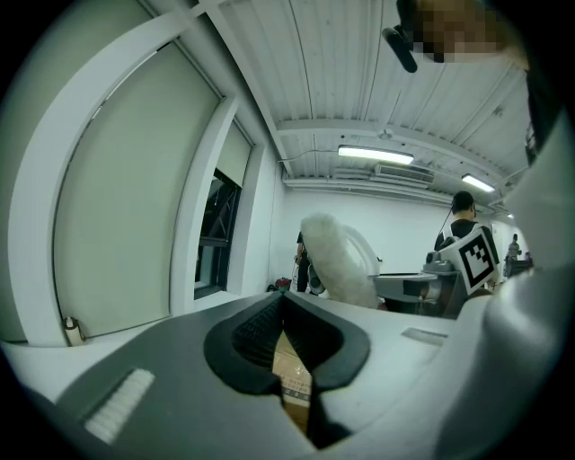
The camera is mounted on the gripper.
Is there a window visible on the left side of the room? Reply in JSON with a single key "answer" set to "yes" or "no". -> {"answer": "yes"}
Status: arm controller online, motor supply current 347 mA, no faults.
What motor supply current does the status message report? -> 347 mA
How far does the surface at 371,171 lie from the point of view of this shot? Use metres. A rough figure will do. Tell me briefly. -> Along the camera's viewing axis, the surface at 371,171 is 2.5 meters out.
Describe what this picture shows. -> A wide fisheye view from a gripper camera shows dark gripper jaws in front, a fluffy whitish object beyond them, and a white room with blinds and several people.
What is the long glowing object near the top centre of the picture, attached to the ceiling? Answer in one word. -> Light
